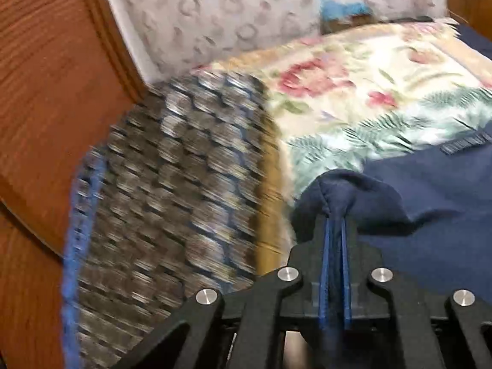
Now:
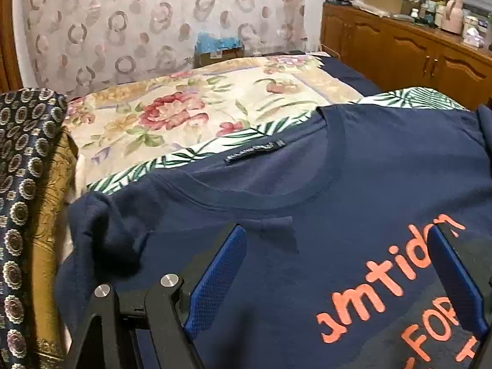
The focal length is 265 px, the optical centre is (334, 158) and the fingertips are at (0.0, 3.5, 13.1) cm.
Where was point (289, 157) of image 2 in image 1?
out of view
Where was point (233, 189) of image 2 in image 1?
[462, 179]
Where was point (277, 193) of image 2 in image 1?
out of view
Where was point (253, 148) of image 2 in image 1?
[468, 142]
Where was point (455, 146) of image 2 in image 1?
out of view
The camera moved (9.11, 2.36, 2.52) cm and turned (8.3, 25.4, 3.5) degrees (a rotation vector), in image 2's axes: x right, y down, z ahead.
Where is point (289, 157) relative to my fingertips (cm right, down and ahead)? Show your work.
Match in image 1: out of view, so can't triangulate
Depth ≈ 24.4 cm
Right of the camera = (x − centre x) × depth ÷ focal length = (289 − 334) × 24.4 ÷ 265 = -4.1 cm
Down from the camera = (y − centre y) × depth ÷ focal length = (157 − 158) × 24.4 ÷ 265 = -0.1 cm
Offset = (right, down, depth) − fingertips = (-4.1, -0.1, 24.4) − (0.0, 3.5, 13.1) = (-4.1, -3.6, 11.3) cm
Would the fingertips close on that exact spot? no
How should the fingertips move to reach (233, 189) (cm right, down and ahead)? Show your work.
Match in image 1: (462, 179)
Lens distortion: too large to triangulate
Depth ≈ 20.7 cm
Right of the camera ≈ -8.4 cm
Down from the camera ≈ 2.5 cm
Offset = (right, down, depth) − fingertips = (-8.4, 2.5, 20.7) − (0.0, 3.5, 13.1) = (-8.4, -1.0, 7.6) cm
Would the fingertips close on that exact spot? no
